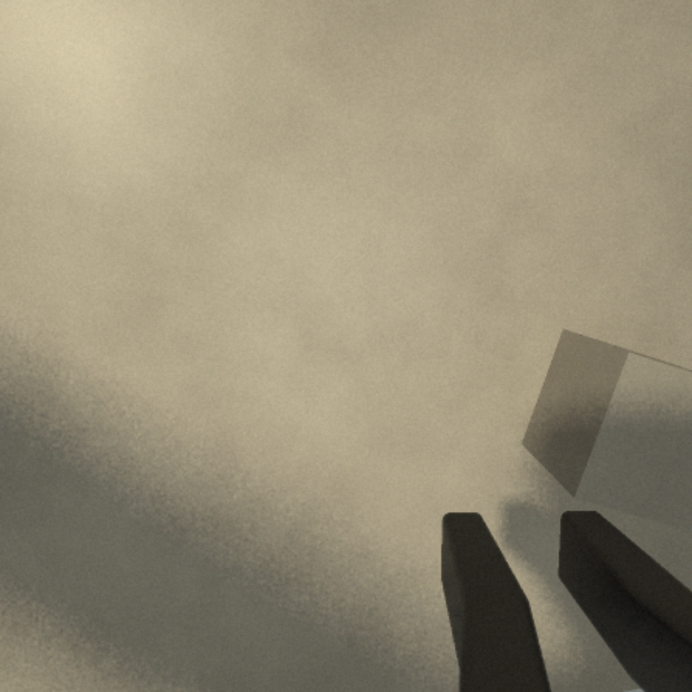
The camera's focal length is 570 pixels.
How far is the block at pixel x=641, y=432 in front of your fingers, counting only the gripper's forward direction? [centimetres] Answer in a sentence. Along where the gripper points, the separation between its tips and the block at pixel x=641, y=432 is 2.4 cm.
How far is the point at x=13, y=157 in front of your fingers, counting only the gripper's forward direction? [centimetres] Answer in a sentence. Along where the gripper points, the separation between its tips and the point at x=13, y=157 is 5.7 cm.
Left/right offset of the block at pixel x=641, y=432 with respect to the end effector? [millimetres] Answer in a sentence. The off-center distance of the block at pixel x=641, y=432 from the gripper centerline is 35 mm right.
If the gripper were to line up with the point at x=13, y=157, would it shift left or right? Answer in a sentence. Horizontally, the point at x=13, y=157 is offset from the gripper to the left.
